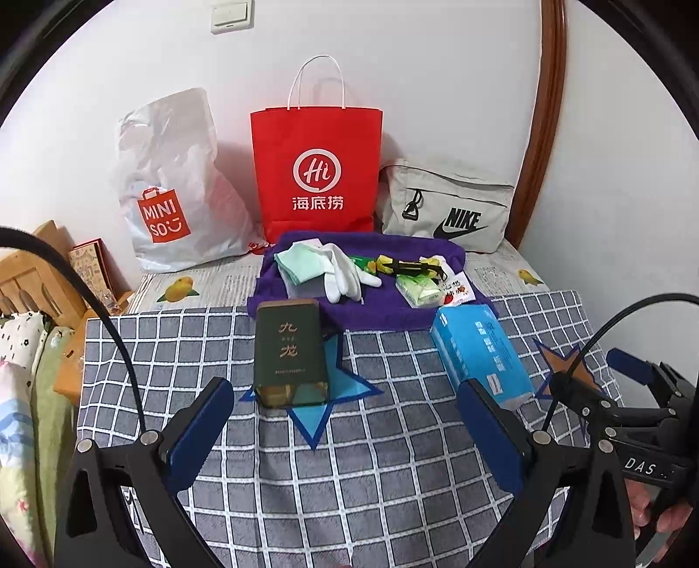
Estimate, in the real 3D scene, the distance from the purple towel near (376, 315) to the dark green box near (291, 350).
13.5 cm.

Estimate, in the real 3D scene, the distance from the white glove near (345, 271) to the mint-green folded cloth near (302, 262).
7.2 cm.

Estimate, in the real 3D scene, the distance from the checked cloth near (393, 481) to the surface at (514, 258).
59.8 cm.

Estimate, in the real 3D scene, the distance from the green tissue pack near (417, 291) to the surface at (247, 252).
33.7 cm.

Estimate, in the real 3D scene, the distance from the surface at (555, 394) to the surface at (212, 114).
69.6 cm.

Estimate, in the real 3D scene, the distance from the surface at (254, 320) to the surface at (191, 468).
31.9 cm.

